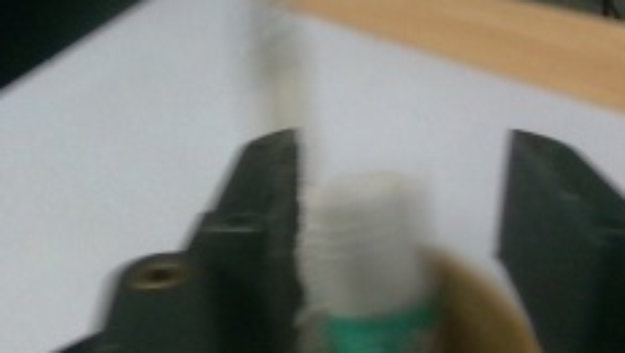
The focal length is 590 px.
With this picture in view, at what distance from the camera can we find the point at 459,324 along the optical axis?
138mm

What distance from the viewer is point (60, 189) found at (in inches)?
12.37

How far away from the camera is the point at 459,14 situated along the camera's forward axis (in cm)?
37.6

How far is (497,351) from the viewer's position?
12.8 centimetres

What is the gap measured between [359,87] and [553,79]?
10.7cm

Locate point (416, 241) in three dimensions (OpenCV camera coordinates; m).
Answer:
(0.023, 0.014, 0.126)

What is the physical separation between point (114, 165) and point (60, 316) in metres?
0.091

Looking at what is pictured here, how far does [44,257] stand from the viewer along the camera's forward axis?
0.282 meters

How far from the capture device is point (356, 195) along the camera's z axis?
127mm

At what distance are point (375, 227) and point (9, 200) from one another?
259mm

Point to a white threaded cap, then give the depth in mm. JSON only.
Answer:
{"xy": [367, 270], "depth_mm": 125}

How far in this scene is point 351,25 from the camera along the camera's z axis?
0.393m

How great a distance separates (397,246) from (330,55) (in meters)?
0.236

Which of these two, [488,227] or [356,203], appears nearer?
[356,203]

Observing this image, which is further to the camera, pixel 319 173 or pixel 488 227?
pixel 319 173

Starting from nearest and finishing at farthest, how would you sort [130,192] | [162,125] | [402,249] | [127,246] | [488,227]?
[402,249] → [488,227] → [127,246] → [130,192] → [162,125]

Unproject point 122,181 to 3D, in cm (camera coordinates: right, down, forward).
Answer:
(-9.7, 0.2, 30.7)

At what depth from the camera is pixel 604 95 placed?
0.967 ft
